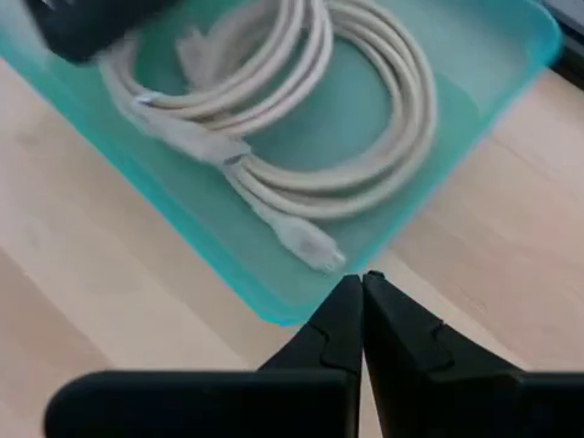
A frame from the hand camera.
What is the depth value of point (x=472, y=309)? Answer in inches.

8.0 in

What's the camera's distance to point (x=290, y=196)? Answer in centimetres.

21.8 cm

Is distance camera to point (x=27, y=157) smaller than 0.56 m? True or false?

true

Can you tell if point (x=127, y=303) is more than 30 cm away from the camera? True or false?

false

